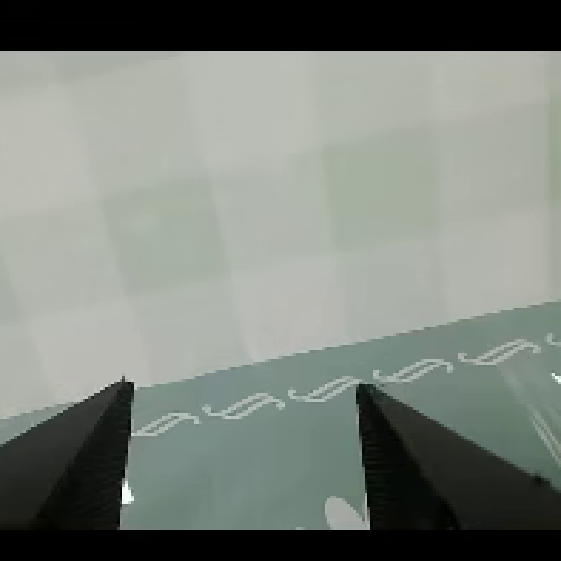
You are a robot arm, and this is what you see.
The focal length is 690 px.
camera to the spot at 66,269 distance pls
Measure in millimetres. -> around 251 millimetres
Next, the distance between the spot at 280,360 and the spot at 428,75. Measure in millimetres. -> around 118 millimetres
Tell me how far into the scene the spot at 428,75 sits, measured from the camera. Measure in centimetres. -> around 23.5 centimetres
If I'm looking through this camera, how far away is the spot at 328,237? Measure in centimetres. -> around 25.4 centimetres
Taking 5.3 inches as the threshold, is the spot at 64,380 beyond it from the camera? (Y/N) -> Y
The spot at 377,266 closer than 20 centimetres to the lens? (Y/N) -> N
